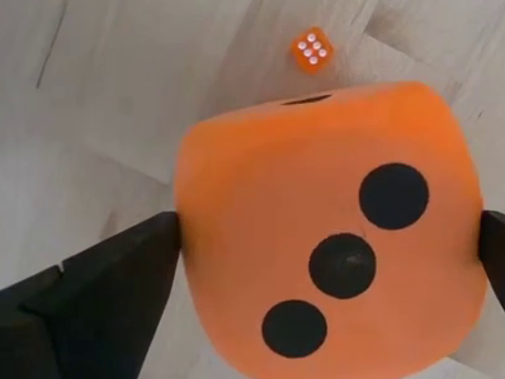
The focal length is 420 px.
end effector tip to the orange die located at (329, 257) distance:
0.8 cm
